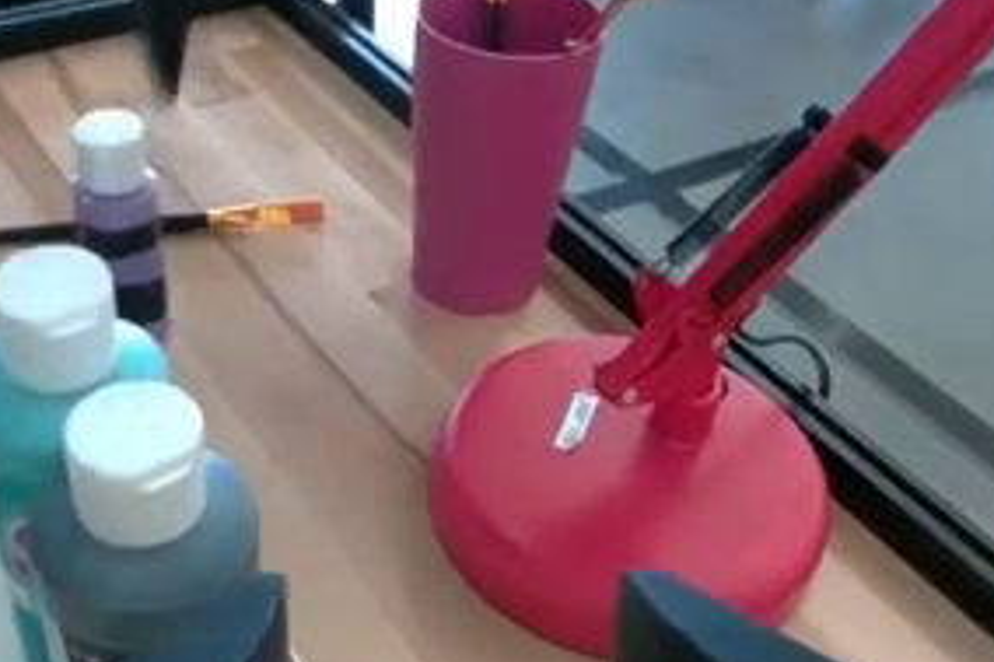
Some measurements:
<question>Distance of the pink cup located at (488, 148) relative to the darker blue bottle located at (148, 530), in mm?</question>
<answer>284 mm</answer>
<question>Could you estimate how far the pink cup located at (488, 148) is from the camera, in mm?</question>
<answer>459 mm</answer>
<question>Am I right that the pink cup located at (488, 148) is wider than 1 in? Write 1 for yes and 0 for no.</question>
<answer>1</answer>
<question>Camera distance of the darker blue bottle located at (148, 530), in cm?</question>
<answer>23 cm</answer>
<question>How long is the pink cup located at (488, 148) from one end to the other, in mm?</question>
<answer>128 mm</answer>
